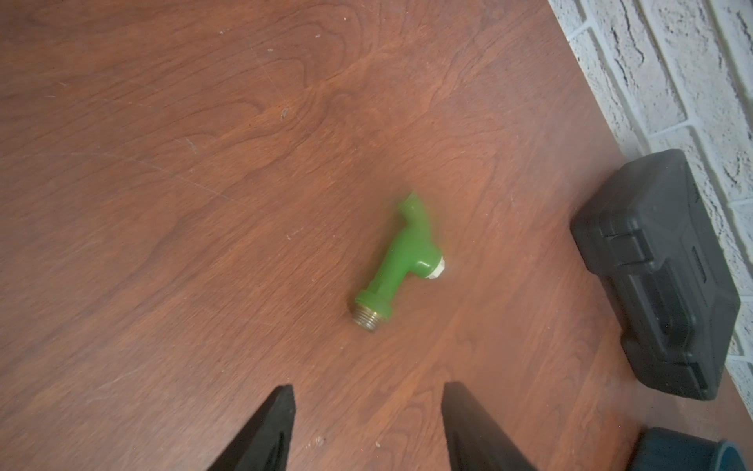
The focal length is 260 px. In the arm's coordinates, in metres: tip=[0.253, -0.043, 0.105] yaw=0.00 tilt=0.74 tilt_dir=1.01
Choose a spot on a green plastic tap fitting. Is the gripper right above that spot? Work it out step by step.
Green plastic tap fitting: at (414, 254)
Going straight down, the gripper lands at: (310, 338)
Error right in the picture ≈ 0.071 m
Error up in the picture ≈ 0.055 m
Picture right, in the arm's axes = (cos(yaw), sin(yaw)) = (cos(0.00), sin(0.00)) = (1.000, 0.000)
Picture up, in the arm's axes = (-sin(yaw), cos(yaw)) = (0.000, 1.000)
Move = error right × picture right + error up × picture up = 0.071 × (1.000, 0.000) + 0.055 × (0.000, 1.000) = (0.071, 0.055) m
Target = tip + move = (0.253, -0.043) + (0.071, 0.055) = (0.324, 0.012) m
Distance to move = √(0.071² + 0.055²) = 0.090 m
Lined up (within 0.02 m)? 0.090 ≥ 0.02, so no
